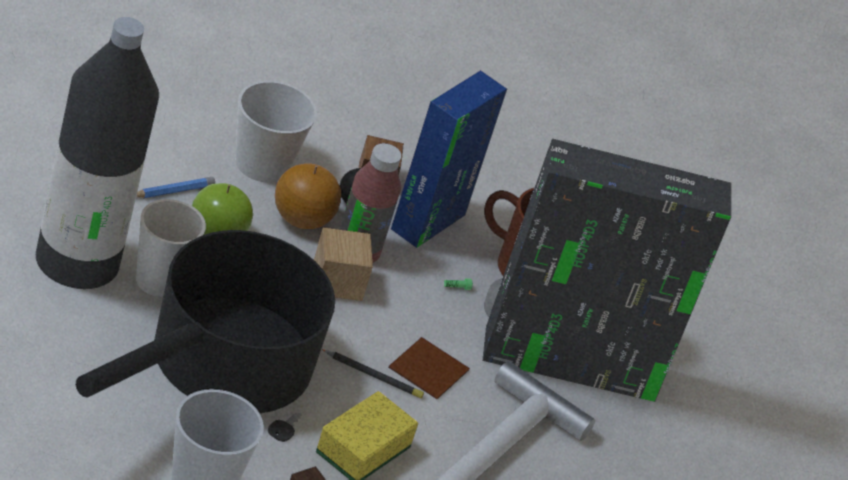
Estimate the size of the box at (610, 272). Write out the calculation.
Physical size ≈ 19.4 cm
Edge pixels: (516, 239), (695, 302)
Apparent size = sqrt((695 - 516)^2 + (302 - 239)^2) = 190 px
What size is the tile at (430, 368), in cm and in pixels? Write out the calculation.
Physical size ≈ 6.1 cm
Edge pixels: (405, 352), (453, 383)
Apparent size = sqrt((453 - 405)^2 + (383 - 352)^2) = 57 px
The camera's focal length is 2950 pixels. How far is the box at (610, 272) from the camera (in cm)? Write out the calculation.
Distance = focal length * physical size / apparent size = 2950 * 19.4 / 190 = 301.2 cm
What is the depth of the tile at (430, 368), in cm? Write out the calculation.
Distance = focal length * physical size / apparent size = 2950 * 6.1 / 57 = 315.7 cm
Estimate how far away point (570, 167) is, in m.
2.920
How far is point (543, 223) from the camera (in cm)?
295.0
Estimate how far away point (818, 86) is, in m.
3.583
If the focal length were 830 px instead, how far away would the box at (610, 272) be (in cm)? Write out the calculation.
Distance = focal length * physical size / apparent size = 830 * 19.4 / 190 = 84.7 cm
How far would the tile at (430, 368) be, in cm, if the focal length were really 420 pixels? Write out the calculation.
Distance = focal length * physical size / apparent size = 420 * 6.1 / 57 = 44.9 cm
